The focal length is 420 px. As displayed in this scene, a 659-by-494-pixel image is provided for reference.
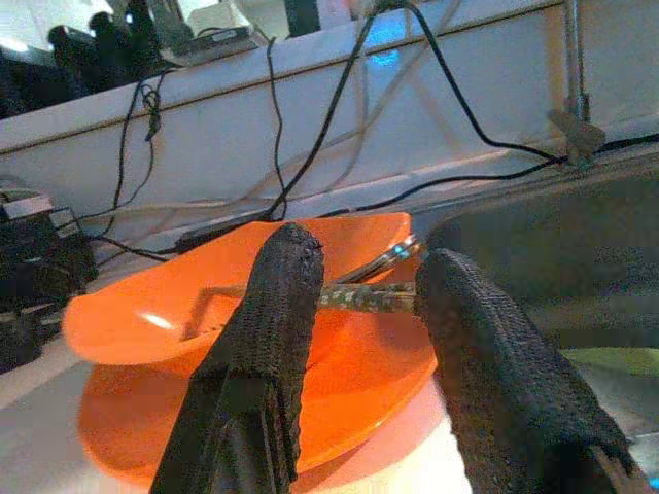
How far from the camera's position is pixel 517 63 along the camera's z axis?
20.61 inches

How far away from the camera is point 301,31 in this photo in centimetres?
58.0

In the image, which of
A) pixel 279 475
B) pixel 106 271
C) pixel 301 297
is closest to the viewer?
pixel 279 475

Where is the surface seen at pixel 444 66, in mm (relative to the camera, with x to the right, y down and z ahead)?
(126, -204, 462)

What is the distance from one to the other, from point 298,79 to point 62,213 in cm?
36.9

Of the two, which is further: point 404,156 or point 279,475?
point 404,156

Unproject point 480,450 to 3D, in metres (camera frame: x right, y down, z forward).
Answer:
(0.024, 0.032, 0.067)

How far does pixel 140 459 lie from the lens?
18.8 centimetres

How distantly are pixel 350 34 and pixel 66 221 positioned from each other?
0.454m

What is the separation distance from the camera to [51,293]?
20.76 inches

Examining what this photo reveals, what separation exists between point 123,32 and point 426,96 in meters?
0.441

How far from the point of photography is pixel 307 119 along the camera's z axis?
545 mm

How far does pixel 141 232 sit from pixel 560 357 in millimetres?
632

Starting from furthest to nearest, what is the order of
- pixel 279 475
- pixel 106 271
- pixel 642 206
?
pixel 106 271 > pixel 642 206 > pixel 279 475

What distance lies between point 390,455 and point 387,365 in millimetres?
55

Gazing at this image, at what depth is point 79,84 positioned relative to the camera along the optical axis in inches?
24.08

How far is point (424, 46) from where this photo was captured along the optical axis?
1.676 ft

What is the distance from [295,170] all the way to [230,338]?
0.515m

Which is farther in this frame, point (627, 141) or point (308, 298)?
point (627, 141)

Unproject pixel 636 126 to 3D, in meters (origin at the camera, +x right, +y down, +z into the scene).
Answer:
(0.414, -0.167, 0.559)

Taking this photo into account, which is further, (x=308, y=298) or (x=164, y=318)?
(x=164, y=318)

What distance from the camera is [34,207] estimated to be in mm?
544

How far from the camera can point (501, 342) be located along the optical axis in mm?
66
